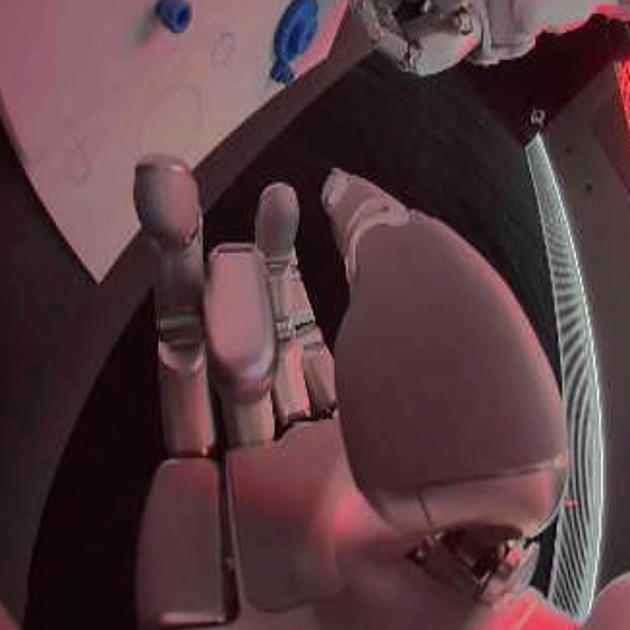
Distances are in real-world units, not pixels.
The straight-line distance between the spot at pixel (153, 68) and the spot at pixel (143, 111) is 0.9 inches.
The real-world distance between the spot at pixel (142, 111) and the spot at pixel (203, 6) is approximately 2.4 inches.
From the viewpoint of this photo, the spot at pixel (142, 111) is 4.6 inches away.
Between the spot at pixel (221, 22) and the spot at pixel (147, 68), the one lying at greater depth is the spot at pixel (221, 22).
distance from the spot at pixel (221, 22) to the spot at pixel (213, 26) is roughly 0.3 inches
Measured from the camera, the spot at pixel (213, 26) is 4.6 inches away.
Along the camera's viewing axis, the spot at pixel (143, 111) is 4.7 inches out.
The spot at pixel (153, 68) has a depth from the camera of 4.1 inches.
